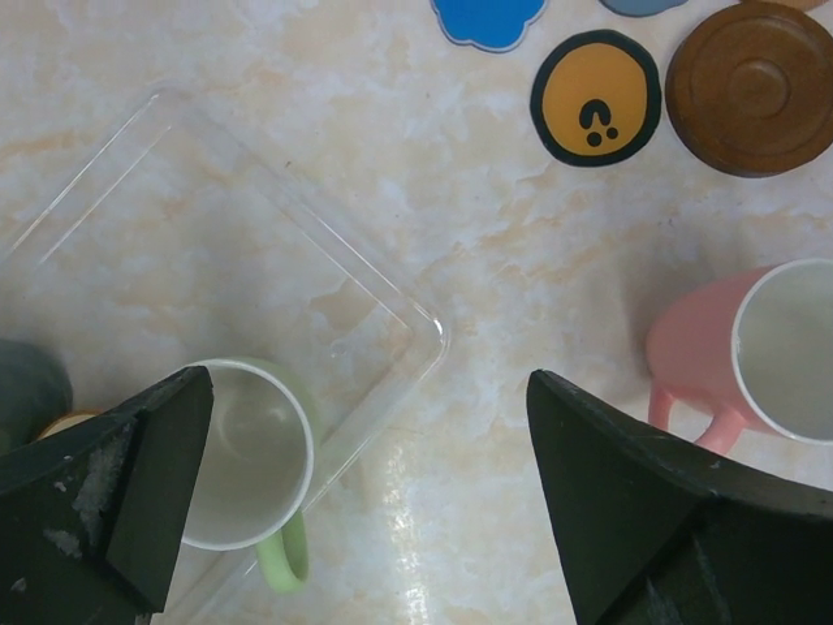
From the wrist camera's view, if the gripper slides right, is it moving away from or toward the pink cup?
=> toward
If the pink cup were removed, would the number of items to the right of the gripper, from the camera's view, go down?
=> yes
